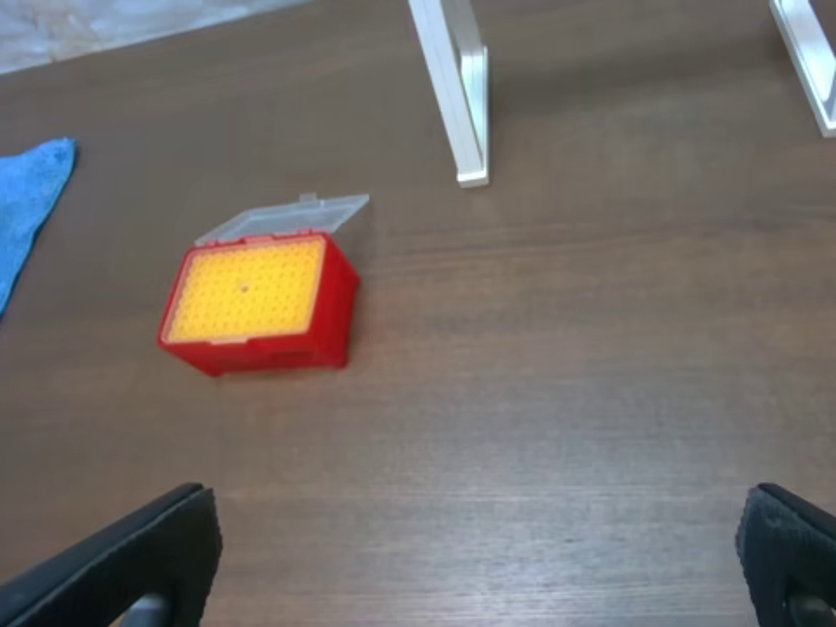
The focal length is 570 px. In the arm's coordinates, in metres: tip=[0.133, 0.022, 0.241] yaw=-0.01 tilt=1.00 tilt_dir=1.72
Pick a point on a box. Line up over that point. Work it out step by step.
Box: pixel (258, 303)
Where the gripper would land: (587, 581)
Offset right in the image ≈ -0.213 m
Offset up in the image ≈ 0.171 m
Image right, in the arm's axes = (cos(yaw), sin(yaw)) = (cos(-0.01), sin(-0.01)) = (1.000, -0.010)
Image up, in the arm's axes = (-sin(yaw), cos(yaw)) = (0.010, 1.000)
Move = offset right * image right + offset up * image up = -0.213 * (1.000, -0.010) + 0.171 * (0.010, 1.000) = (-0.211, 0.173) m
Goal = tip + move = (0.133, 0.022) + (-0.211, 0.173) = (-0.078, 0.195) m
Distance to move = sqrt((-0.211)^2 + 0.173^2) = 0.273 m
Lined up before the move (within 0.02 m)? 0.273 >= 0.02, so no
